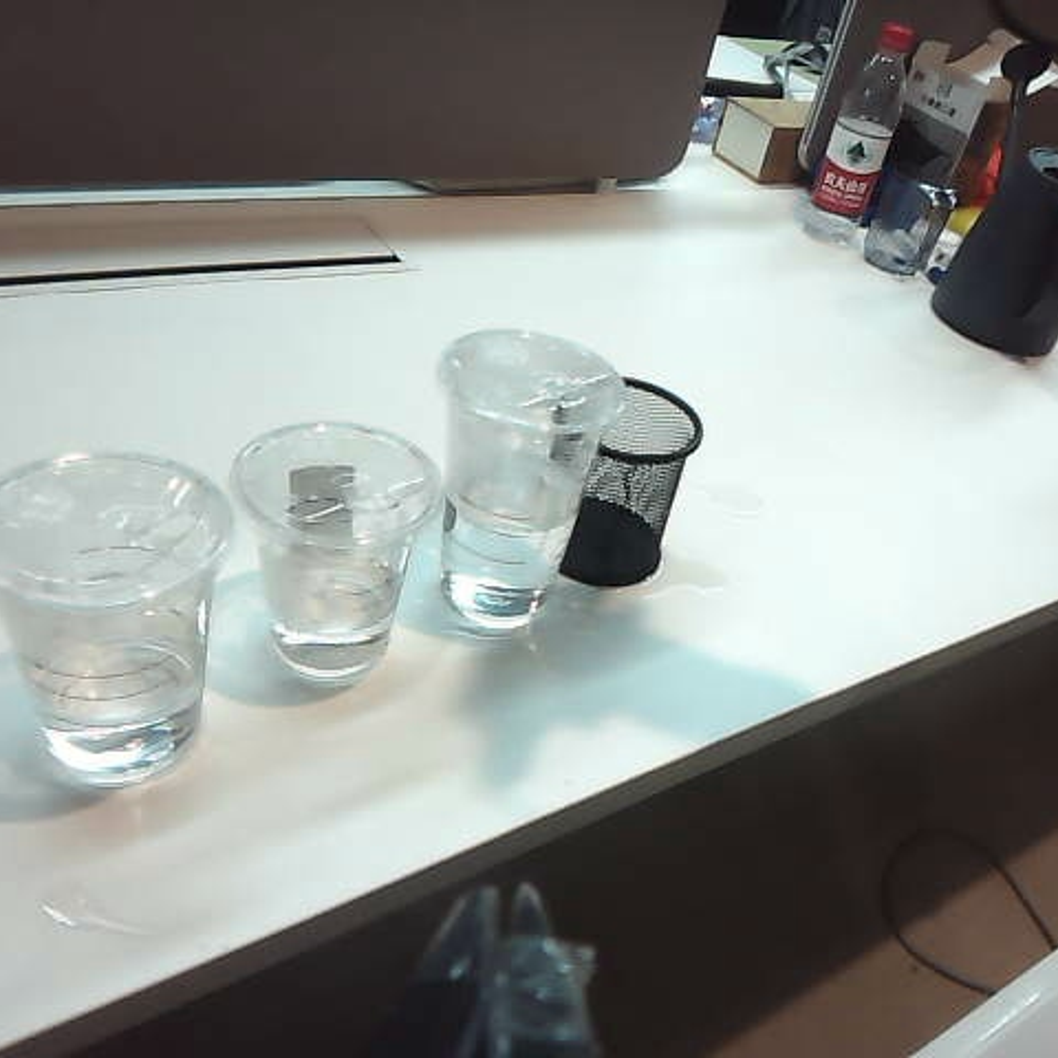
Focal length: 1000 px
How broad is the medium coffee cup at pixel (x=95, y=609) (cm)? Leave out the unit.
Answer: 8.7
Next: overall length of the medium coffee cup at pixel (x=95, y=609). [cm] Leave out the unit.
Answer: 13.6
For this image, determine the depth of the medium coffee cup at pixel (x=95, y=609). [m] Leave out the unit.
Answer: 0.367
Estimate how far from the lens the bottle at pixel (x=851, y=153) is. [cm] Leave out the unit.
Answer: 116.1
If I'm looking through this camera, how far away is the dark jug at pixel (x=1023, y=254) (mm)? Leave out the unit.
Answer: 999
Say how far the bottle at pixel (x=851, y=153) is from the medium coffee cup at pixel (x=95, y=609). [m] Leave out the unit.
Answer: 1.036
